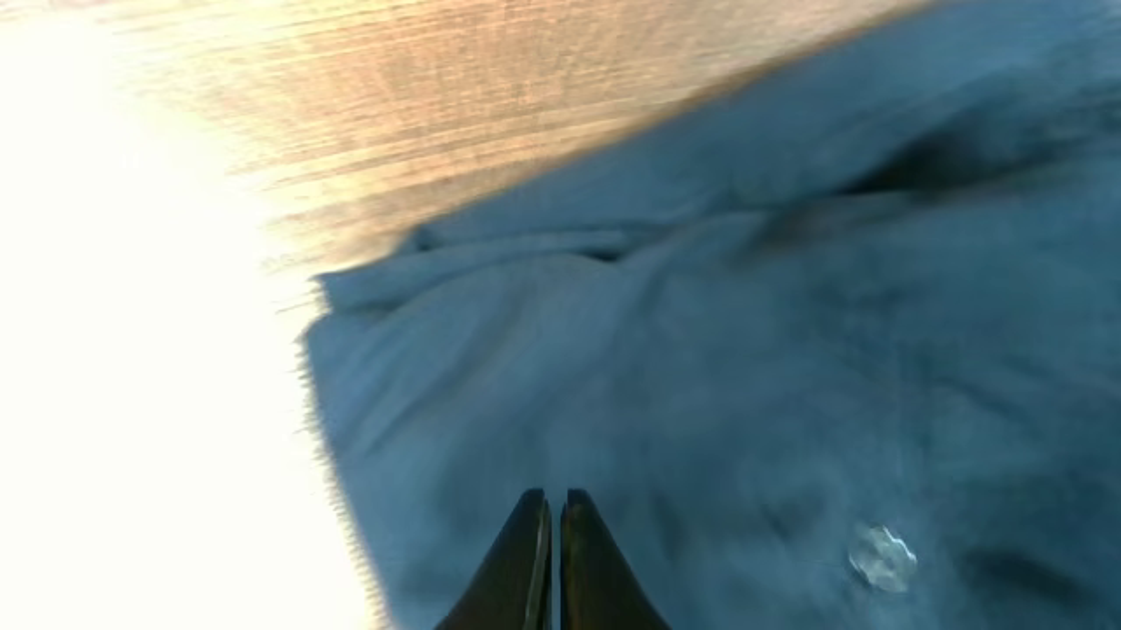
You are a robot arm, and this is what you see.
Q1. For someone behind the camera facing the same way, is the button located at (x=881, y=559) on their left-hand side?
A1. No.

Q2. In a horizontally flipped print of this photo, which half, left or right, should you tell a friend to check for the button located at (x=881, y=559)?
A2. Left.

